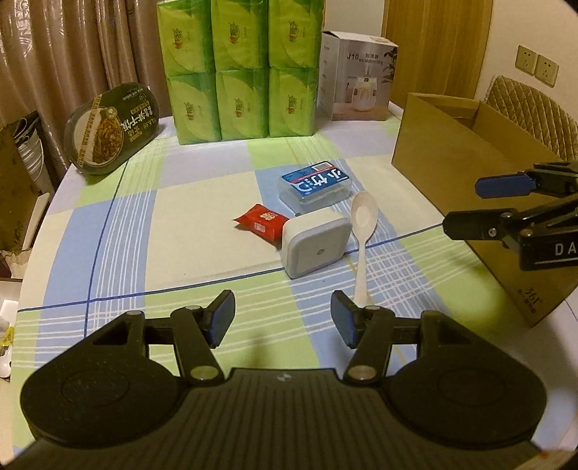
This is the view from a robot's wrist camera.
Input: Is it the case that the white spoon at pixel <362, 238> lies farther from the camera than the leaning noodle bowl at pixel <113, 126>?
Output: no
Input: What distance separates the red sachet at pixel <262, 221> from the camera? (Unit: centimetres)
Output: 28.3 cm
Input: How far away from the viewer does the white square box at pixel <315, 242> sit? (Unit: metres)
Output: 0.232 m
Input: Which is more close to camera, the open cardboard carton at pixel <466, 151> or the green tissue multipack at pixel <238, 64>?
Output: the open cardboard carton
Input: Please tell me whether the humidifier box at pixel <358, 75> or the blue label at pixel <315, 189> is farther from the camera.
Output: the humidifier box
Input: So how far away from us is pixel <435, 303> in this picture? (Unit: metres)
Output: 0.237 m
